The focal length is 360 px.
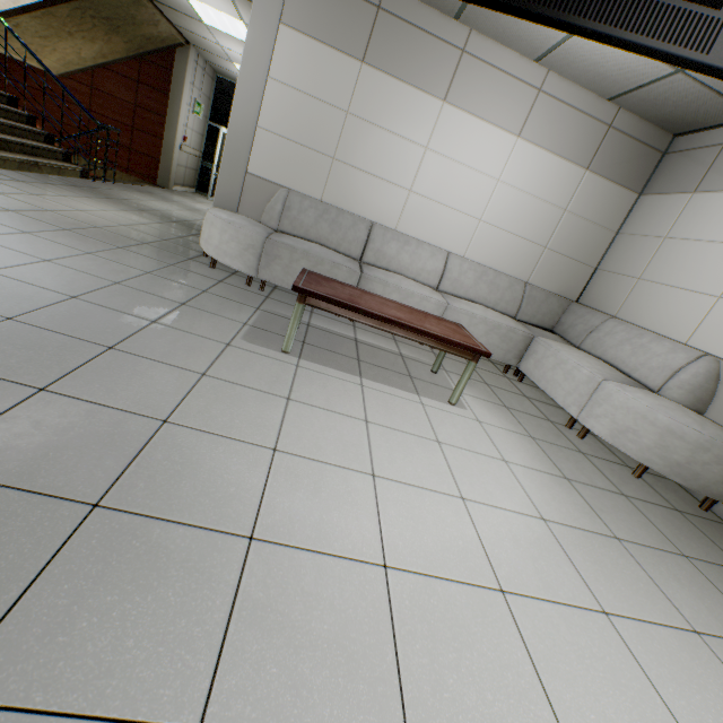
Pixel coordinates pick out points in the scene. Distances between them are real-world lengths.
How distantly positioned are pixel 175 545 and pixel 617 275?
18.0ft

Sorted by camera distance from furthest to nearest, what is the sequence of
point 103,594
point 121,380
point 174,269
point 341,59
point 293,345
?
point 341,59, point 174,269, point 293,345, point 121,380, point 103,594

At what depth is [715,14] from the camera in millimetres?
1331

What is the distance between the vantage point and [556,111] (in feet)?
14.0

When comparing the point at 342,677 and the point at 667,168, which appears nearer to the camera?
the point at 342,677

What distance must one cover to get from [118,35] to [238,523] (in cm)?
1066

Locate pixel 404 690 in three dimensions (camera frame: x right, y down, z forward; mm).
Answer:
(120, 908, 997)

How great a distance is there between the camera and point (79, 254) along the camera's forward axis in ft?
10.1

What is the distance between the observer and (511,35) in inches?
148

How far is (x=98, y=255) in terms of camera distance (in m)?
3.21

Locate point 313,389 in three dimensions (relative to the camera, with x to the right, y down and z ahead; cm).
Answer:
(-32, 18, 239)

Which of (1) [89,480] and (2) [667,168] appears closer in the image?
(1) [89,480]

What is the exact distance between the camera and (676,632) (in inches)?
61.8

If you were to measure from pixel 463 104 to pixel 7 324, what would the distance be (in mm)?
4714

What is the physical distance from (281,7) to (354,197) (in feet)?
6.34

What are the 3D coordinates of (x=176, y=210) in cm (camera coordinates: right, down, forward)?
(-356, -290, 696)

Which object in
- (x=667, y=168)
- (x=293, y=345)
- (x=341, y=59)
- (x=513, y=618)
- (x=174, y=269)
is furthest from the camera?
(x=667, y=168)

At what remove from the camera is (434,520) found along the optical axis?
1.66m

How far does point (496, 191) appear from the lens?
4.57 m

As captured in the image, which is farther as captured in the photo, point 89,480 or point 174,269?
point 174,269

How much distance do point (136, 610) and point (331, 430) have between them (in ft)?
3.90

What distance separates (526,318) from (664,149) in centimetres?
257

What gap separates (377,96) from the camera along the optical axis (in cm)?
411
